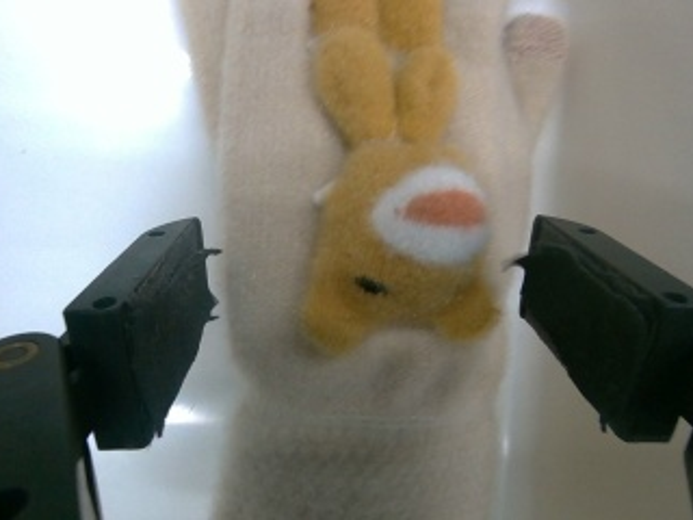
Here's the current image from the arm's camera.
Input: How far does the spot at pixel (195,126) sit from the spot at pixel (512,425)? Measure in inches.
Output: 5.5 in or so.
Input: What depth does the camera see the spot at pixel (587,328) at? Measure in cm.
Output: 8.4 cm from the camera.
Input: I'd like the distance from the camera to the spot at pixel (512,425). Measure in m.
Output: I'd say 0.158 m.
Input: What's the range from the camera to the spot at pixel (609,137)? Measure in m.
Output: Roughly 0.163 m.
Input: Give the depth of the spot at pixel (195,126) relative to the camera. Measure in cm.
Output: It's about 13.6 cm away.
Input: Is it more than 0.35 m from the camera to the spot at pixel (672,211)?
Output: nope
